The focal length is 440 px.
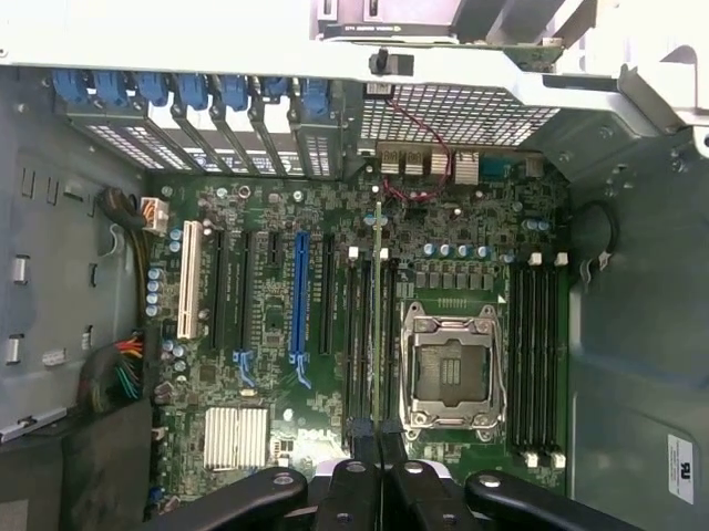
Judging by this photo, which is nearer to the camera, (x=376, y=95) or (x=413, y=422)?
(x=376, y=95)

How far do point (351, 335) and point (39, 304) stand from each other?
19.5 cm

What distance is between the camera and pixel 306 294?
328 millimetres

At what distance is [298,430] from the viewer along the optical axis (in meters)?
0.324

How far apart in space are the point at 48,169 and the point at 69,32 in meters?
0.074

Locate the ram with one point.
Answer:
[377, 309]

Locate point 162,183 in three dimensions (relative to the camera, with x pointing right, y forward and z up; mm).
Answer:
(-146, 332, 67)

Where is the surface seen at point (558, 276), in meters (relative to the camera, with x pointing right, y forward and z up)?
(0.158, 0.333, -0.004)

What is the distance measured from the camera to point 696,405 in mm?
209

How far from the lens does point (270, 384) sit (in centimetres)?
32.5

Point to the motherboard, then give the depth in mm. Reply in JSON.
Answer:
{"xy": [266, 211], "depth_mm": 334}

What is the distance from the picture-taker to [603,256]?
29.7cm

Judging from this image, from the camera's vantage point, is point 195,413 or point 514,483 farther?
point 195,413

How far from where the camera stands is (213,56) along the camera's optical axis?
0.186 m

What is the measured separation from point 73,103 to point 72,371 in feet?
0.488

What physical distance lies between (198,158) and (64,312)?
12.7cm

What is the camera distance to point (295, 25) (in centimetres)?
36.2

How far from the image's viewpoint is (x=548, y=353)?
0.331 metres

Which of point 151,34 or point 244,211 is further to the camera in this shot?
point 244,211
